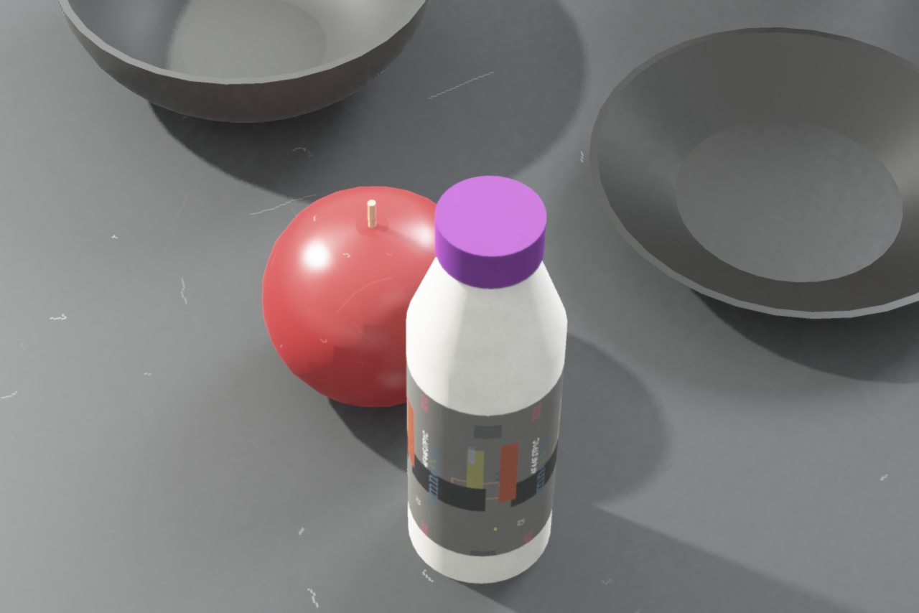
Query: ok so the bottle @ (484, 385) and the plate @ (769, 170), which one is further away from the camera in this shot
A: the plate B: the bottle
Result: A
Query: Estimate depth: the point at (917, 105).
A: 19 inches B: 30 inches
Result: B
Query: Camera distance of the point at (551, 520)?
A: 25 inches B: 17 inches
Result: A
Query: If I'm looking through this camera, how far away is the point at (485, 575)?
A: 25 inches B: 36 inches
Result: A
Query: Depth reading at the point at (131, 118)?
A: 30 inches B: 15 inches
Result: A
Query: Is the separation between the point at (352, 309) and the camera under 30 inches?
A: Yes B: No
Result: A
